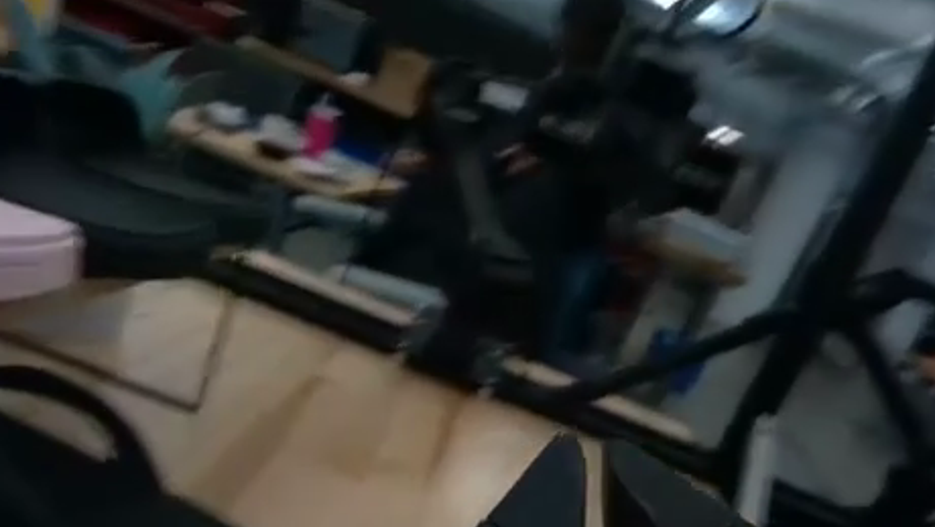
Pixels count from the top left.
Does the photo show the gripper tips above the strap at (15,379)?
No.
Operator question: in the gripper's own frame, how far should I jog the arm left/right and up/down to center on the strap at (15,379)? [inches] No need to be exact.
Shift 13in left and 4in down.
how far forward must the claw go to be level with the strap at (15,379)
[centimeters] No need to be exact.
The strap at (15,379): 27cm.
